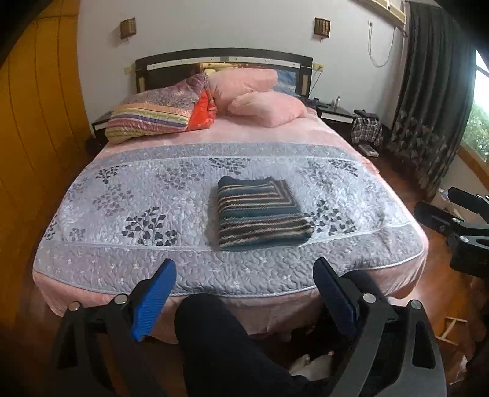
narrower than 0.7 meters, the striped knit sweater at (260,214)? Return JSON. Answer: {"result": true}
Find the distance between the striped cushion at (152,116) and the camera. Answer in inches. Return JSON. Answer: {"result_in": 44.5}
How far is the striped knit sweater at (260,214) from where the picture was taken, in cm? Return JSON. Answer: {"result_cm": 73.7}
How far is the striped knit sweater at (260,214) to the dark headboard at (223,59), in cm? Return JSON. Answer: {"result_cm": 198.2}
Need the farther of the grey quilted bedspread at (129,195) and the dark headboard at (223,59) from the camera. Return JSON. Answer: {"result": "dark headboard"}
